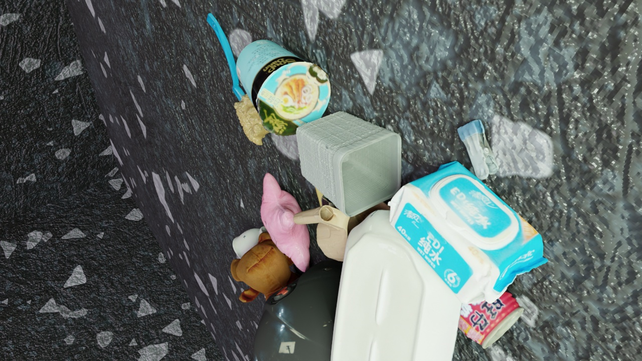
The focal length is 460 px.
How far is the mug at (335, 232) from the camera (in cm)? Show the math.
Endpoints: (293, 218), (388, 206)
Physical size ≈ 13.3 cm
Size in pixels = sqrt((388 - 293)^2 + (218 - 206)^2) = 96 px
Depth = focal length * physical size / size in pixels = 460 * 13.3 / 96 = 63.7 cm
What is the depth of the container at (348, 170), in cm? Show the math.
Endpoints: (299, 161), (401, 161)
Physical size ≈ 13.0 cm
Size in pixels = 401 - 299 = 102 px
Depth = focal length * physical size / size in pixels = 460 * 13.0 / 102 = 58.6 cm
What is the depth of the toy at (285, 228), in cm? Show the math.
Endpoints: (263, 182), (309, 265)
Physical size ≈ 17.9 cm
Size in pixels = sqrt((309 - 263)^2 + (265 - 182)^2) = 95 px
Depth = focal length * physical size / size in pixels = 460 * 17.9 / 95 = 86.7 cm
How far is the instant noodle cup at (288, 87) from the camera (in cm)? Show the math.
Endpoints: (247, 44), (295, 133)
Physical size ≈ 14.2 cm
Size in pixels = sqrt((295 - 247)^2 + (133 - 44)^2) = 101 px
Depth = focal length * physical size / size in pixels = 460 * 14.2 / 101 = 64.7 cm
